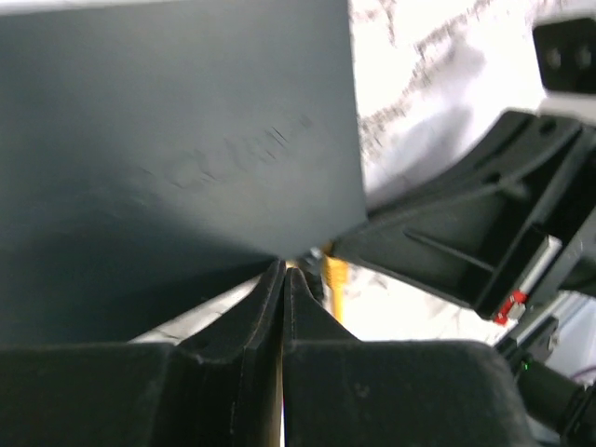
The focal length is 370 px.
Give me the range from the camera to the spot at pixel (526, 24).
approximately 24.7 centimeters
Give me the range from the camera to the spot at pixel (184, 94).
approximately 11.0 centimeters
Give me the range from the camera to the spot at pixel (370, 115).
approximately 18.9 centimeters
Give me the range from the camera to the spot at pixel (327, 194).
approximately 15.4 centimeters
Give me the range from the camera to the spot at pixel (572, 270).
approximately 18.3 centimeters
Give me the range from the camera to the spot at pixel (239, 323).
approximately 8.5 centimeters
